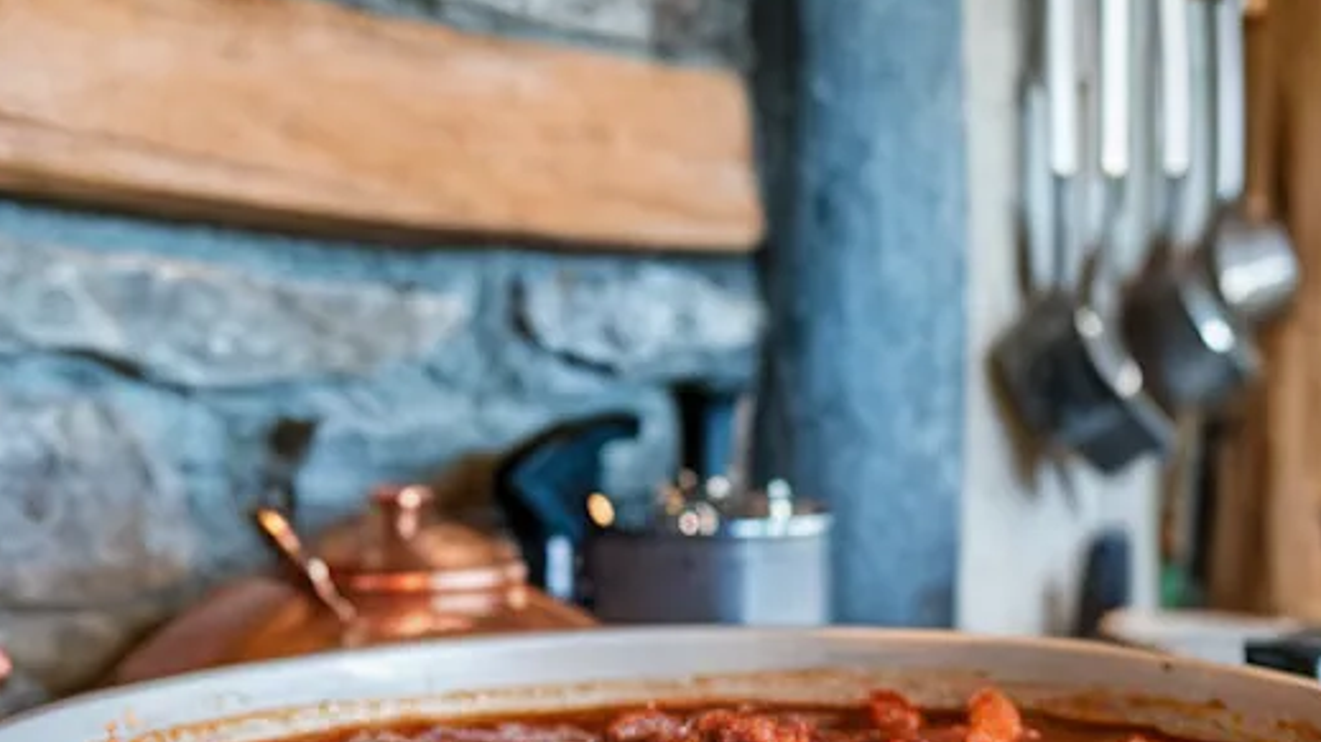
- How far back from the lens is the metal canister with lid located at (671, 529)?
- about 3.9 feet
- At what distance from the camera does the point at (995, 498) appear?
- about 5.2 feet
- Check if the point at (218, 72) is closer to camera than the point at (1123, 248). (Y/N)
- Y
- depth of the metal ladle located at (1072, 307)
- about 5.1 feet
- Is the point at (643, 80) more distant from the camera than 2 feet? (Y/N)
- Y
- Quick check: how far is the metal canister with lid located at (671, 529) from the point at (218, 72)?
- about 0.8 feet
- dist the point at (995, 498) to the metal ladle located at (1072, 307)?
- about 0.4 feet
